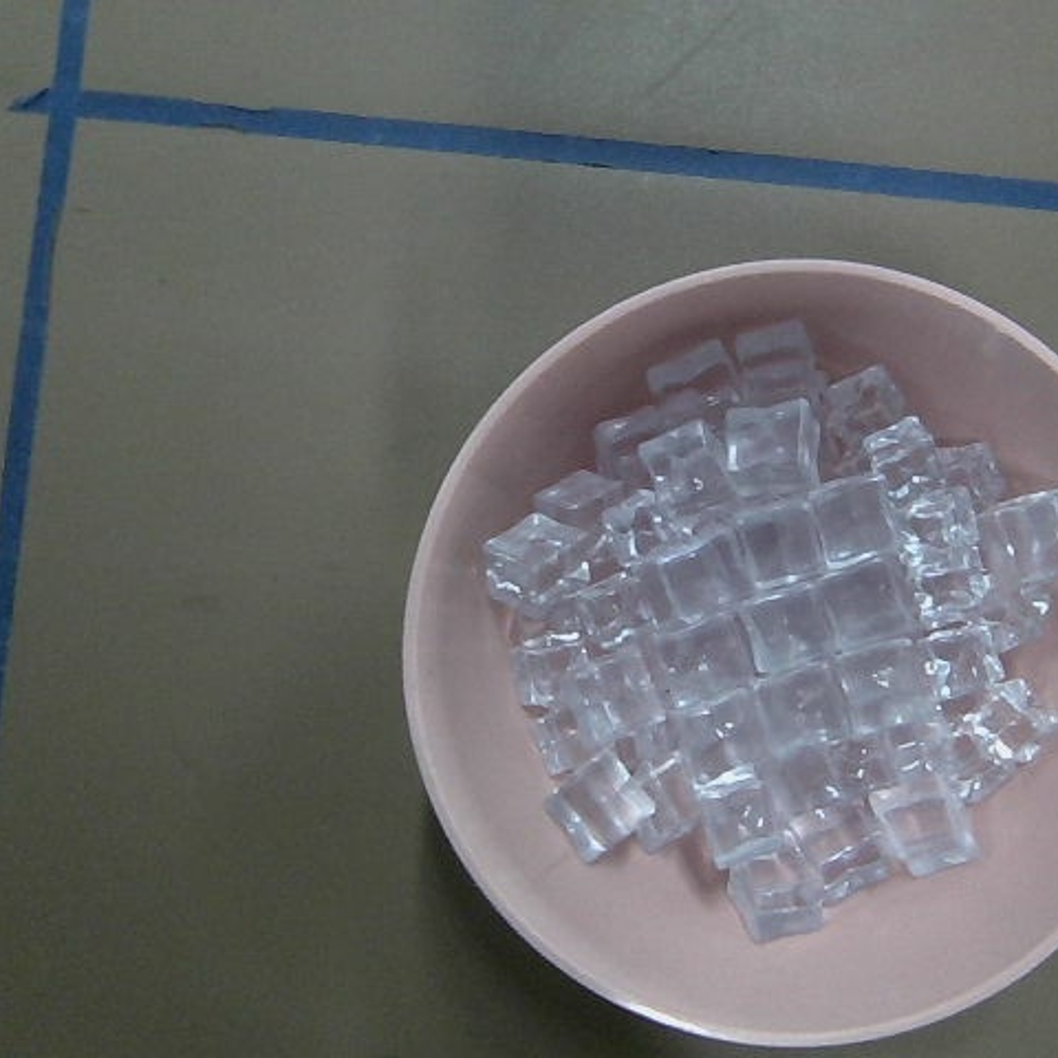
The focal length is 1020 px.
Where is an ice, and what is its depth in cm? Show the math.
Pixel: (598, 805)
Opposite edges: (573, 771), (623, 838)
Apparent span = √((623 - 573)² + (838 - 771)²) = 84 px
Physical span ≈ 2.5 cm
Distance = focal length × physical span / apparent span = 1020 × 2.5 / 84 = 30.4 cm
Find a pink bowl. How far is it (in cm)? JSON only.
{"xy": [642, 926], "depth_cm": 29.8}
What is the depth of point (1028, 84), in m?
0.359
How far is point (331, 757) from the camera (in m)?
0.358
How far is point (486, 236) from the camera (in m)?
0.360
